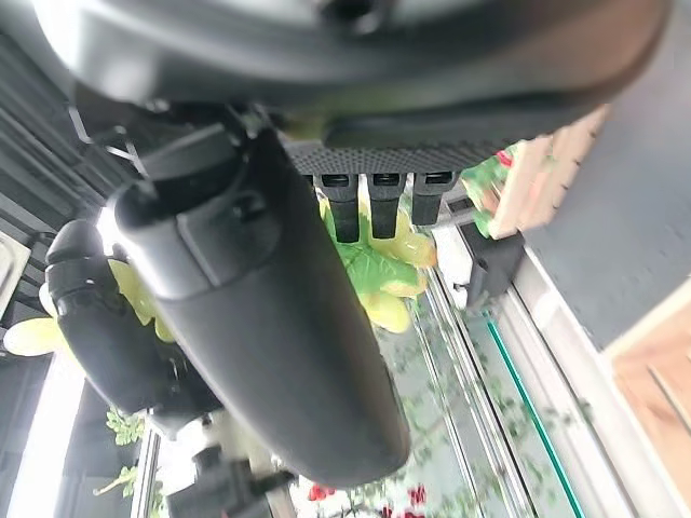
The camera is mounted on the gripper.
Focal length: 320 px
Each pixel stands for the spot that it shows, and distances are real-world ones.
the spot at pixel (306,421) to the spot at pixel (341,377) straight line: 0.012 m
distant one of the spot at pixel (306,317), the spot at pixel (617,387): the spot at pixel (617,387)
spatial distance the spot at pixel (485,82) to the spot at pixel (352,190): 0.086 m
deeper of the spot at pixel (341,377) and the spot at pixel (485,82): the spot at pixel (341,377)
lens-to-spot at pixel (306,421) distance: 0.067 m
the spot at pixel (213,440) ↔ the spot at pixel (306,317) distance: 0.193 m
